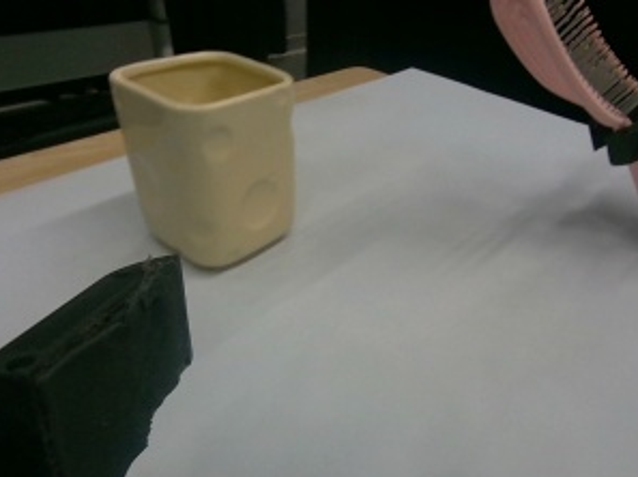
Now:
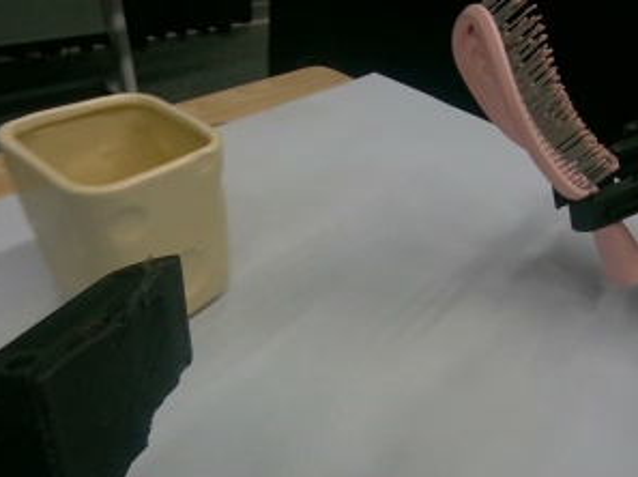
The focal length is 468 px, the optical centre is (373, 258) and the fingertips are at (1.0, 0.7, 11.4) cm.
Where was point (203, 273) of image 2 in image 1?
[272, 208]
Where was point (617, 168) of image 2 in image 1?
out of view
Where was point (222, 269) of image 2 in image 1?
[289, 207]
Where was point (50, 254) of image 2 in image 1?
[144, 191]
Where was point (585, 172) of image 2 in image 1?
[621, 108]
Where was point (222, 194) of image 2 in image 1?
[292, 131]
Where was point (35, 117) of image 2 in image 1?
[140, 65]
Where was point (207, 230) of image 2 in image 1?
[279, 163]
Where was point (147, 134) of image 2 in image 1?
[224, 89]
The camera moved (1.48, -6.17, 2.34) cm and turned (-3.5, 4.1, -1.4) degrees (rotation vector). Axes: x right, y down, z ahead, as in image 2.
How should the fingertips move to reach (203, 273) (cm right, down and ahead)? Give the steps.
Same point in image 1: (272, 208)
Lens distortion: small
Without the rotation = (272, 208) rotated by (3.5, -4.1, 1.4) degrees = (237, 175)
Disparity in y = 175 − 273 = -98 px
Pixels from centre = 175 − 258 = -83 px
Depth = (focal length × move down − pixels from centre × move ahead) ÷ disparity = (468 × (-6.17) − (-83) × 2.34) ÷ (-98) = (-2887.56 − (-194.22)) ÷ (-98) = -2693.34 ÷ (-98) = 27.5 cm
Right of the camera = (x − centre x) × depth ÷ focal length = (203 − 373) × 27.5 ÷ 468 = -10.0 cm
Down from the camera = (y − centre y) × depth ÷ focal length = (273 − 258) × 27.5 ÷ 468 = 0.9 cm
Offset = (right, down, depth) − fingertips = (-10.0, 0.9, 27.5) − (1.0, 0.7, 11.4) = (-11.0, 0.2, 16.1) cm
Between the fingers? no
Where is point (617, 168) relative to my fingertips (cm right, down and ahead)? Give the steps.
Same point in image 1: out of view, so can't triangulate
Depth by eye ≈ 26.6 cm
Right of the camera = (x − centre x) × depth ÷ focal length = (617 − 373) × 26.6 ÷ 468 = 13.9 cm
Down from the camera = (y − centre y) × depth ÷ focal length = (168 − 258) × 26.6 ÷ 468 = -5.1 cm
Offset = (right, down, depth) − fingertips = (13.9, -5.1, 26.6) − (1.0, 0.7, 11.4) = (12.9, -5.8, 15.2) cm
Between the fingers? no
